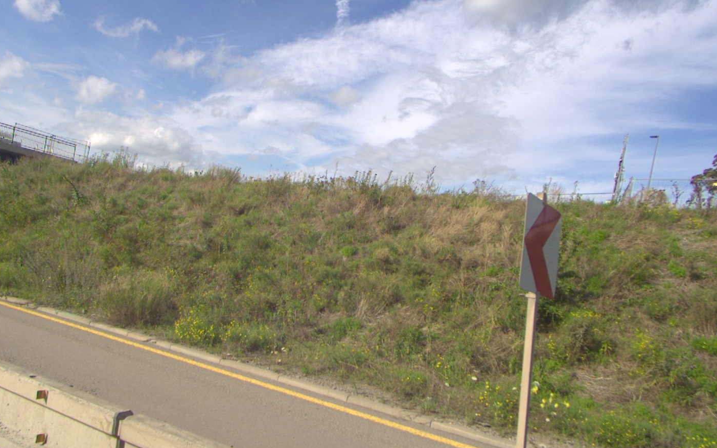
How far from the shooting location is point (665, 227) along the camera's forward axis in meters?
11.7

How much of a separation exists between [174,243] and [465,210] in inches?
332

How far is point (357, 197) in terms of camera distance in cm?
1548

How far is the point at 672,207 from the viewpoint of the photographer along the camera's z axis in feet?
41.1

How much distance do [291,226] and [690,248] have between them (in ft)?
30.4

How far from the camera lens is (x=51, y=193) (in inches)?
819

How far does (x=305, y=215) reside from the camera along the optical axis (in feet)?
50.4

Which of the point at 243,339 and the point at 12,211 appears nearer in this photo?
the point at 243,339

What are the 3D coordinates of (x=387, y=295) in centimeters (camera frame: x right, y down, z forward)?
(54, 134, 983)

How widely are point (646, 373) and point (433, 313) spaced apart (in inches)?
135

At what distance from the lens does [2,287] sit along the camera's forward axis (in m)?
10.2

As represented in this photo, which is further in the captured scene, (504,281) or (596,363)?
(504,281)

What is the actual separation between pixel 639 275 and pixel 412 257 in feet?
14.2

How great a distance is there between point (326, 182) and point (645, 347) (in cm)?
1120

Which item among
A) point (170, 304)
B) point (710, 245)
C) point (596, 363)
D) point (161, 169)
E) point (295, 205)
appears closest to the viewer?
point (596, 363)

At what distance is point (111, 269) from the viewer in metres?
12.3

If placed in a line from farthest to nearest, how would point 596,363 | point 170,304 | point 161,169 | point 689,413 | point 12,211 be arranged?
point 161,169
point 12,211
point 170,304
point 596,363
point 689,413

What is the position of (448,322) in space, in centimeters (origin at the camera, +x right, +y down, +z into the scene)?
(162, 173, 924)

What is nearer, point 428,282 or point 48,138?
point 428,282

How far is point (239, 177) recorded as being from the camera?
2012 cm

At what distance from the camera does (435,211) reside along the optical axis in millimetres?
14307

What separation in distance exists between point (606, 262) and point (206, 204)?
1204cm

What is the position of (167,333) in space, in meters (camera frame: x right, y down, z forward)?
(-3.06, 1.69, 7.77)
